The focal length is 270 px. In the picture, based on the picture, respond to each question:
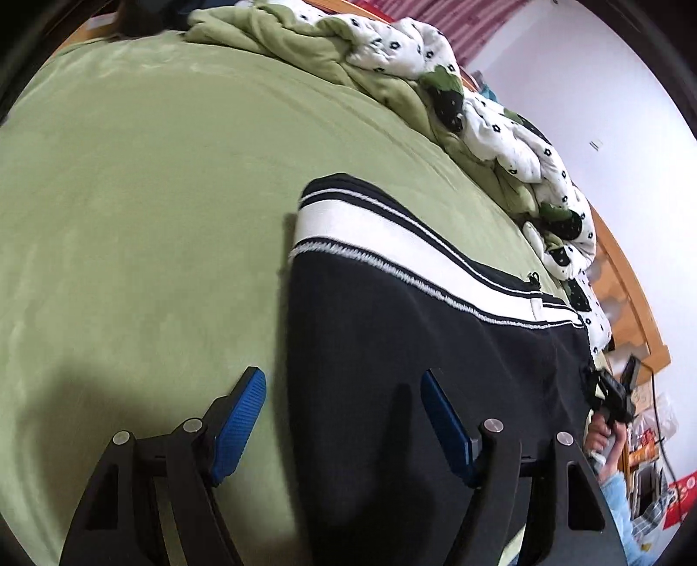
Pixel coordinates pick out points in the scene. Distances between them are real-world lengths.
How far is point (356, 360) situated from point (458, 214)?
13.37 inches

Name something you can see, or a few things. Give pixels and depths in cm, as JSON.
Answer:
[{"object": "green bed cover", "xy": [131, 218], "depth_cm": 10.4}, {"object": "crumpled white flowered quilt", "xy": [501, 131], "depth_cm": 50.6}]

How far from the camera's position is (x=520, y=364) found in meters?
0.20

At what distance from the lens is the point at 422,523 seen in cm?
8.1

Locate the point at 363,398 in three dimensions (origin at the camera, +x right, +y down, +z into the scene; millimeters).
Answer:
(8, 40, 105)

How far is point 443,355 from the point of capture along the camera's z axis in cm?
14.4

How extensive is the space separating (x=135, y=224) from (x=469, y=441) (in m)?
0.17

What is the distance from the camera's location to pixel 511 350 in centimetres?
20.2

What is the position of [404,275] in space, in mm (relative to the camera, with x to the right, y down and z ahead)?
(34, -15, 147)

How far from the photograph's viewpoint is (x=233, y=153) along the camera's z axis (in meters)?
0.17

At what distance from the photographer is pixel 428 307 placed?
0.15m

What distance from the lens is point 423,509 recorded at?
0.281 feet

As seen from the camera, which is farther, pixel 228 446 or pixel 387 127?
pixel 387 127

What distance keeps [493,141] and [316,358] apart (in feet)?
2.37

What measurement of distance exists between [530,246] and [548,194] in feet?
0.61

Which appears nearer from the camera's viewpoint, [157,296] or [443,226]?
[157,296]

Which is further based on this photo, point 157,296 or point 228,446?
point 157,296

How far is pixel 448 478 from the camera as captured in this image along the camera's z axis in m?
0.10
